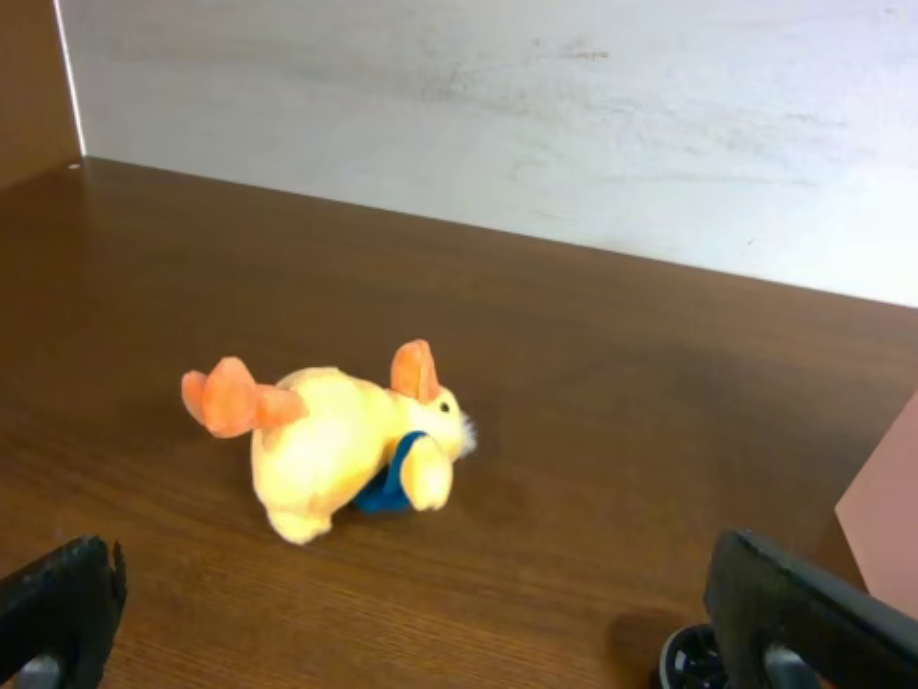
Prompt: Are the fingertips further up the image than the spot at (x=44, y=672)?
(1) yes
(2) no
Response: (1)

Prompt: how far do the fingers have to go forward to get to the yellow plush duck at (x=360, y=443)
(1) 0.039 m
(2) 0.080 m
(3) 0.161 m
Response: (3)

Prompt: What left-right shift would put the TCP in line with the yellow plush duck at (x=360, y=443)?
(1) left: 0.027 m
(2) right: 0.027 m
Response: (1)

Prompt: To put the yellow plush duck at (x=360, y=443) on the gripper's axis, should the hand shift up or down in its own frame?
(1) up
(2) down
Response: (2)

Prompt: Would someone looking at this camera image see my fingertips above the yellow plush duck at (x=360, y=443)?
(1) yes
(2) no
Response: (2)

